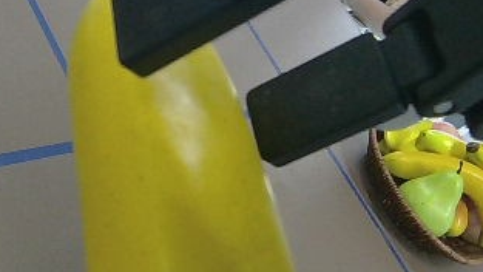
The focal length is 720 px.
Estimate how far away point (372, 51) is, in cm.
20.2
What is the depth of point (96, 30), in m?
0.197
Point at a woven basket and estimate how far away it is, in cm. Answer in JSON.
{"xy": [457, 249], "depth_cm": 98.9}
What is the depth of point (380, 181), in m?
0.947
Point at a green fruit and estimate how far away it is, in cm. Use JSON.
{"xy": [434, 195], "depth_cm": 93.7}
